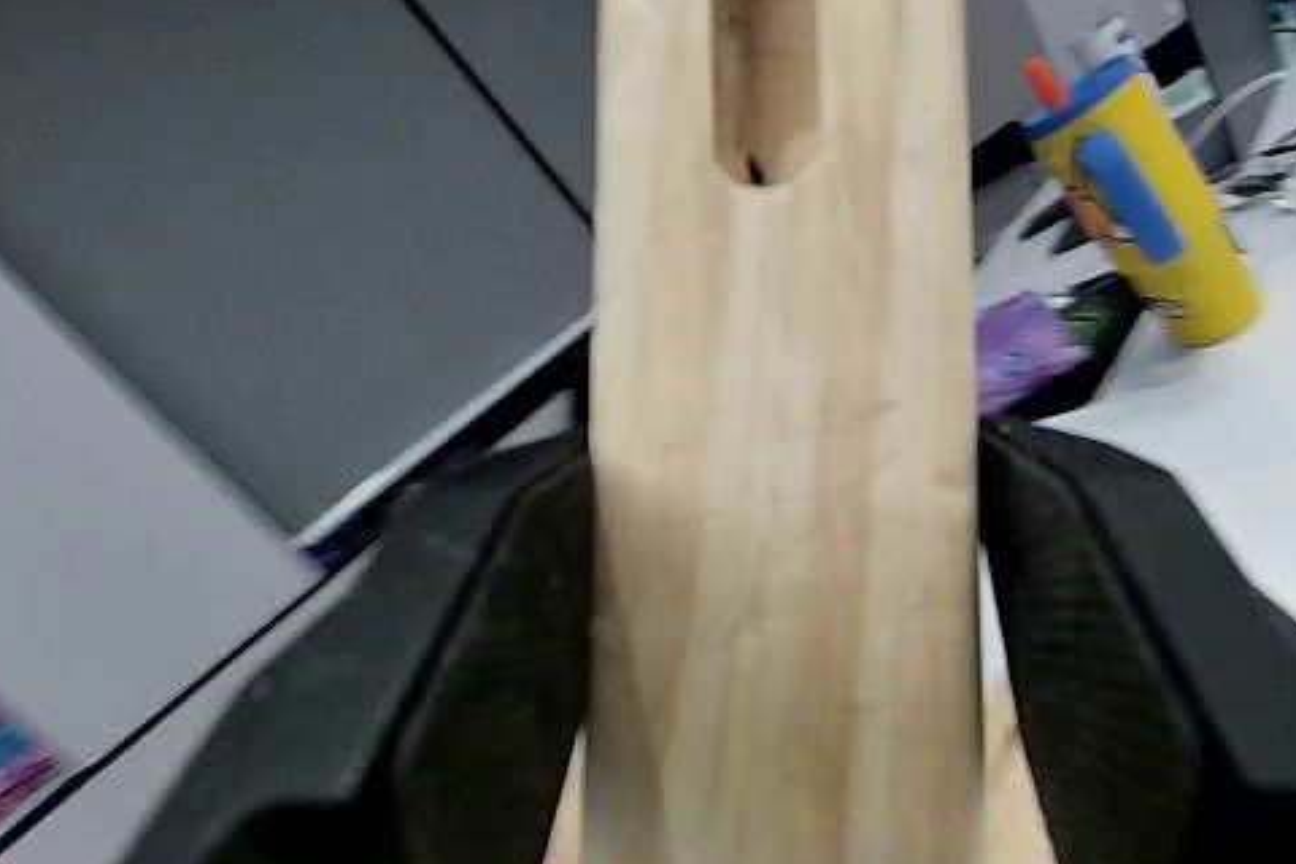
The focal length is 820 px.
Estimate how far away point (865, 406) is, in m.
0.082
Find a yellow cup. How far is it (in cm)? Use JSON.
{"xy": [1132, 176], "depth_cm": 52.5}
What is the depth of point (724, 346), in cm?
8.4
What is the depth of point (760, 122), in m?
0.091
